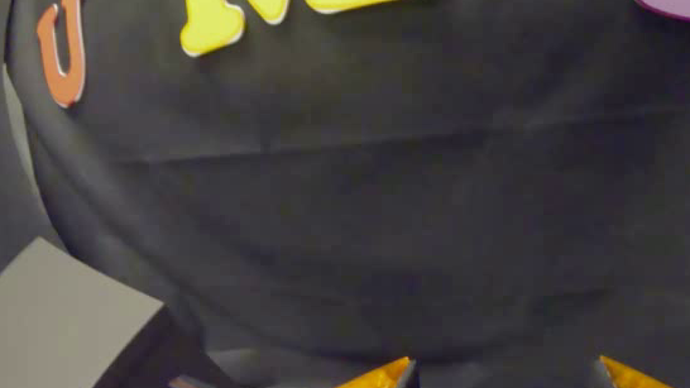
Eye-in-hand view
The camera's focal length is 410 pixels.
For this image, determine the depth of the spot at pixel (252, 144).
570 mm.
Camera-to-spot at pixel (231, 92) range?
524 mm.
How far do you reckon the spot at pixel (680, 279) is from the spot at pixel (627, 387)?
478 mm.
Please give distance of the spot at pixel (388, 142) from the spot at pixel (463, 228).
163 mm.
Quick one: the spot at pixel (627, 387) nearer the lens than the spot at pixel (680, 279)? Reply YES or NO.
YES.
If you stretched a string from the spot at pixel (252, 144) straight to the spot at pixel (231, 92), how long would it be?
90 mm.
